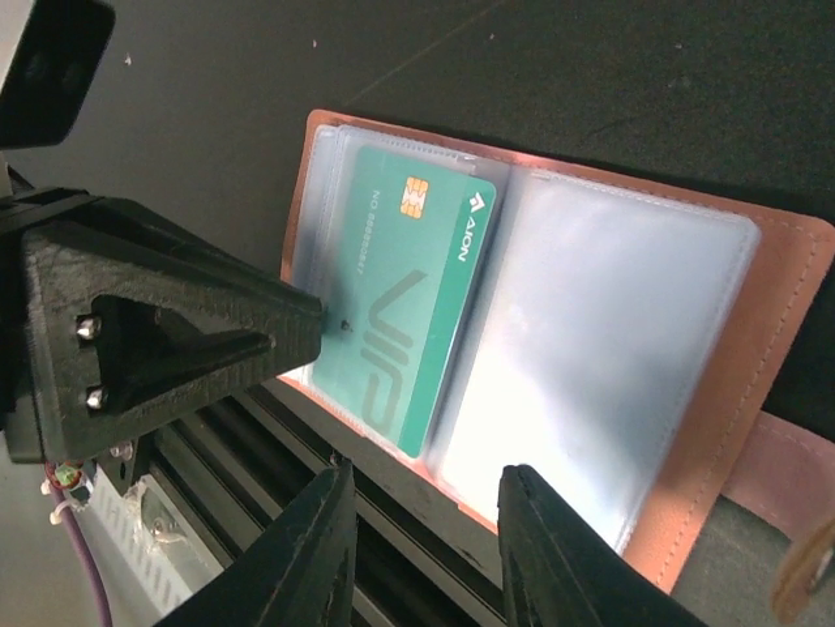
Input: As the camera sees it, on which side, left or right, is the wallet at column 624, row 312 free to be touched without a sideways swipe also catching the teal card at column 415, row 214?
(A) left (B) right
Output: B
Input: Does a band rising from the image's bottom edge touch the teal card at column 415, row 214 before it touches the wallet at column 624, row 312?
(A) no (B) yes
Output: A
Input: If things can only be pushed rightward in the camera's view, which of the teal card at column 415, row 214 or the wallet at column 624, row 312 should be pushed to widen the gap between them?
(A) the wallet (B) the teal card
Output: A
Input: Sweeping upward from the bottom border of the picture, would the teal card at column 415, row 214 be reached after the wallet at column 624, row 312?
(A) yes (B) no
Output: A
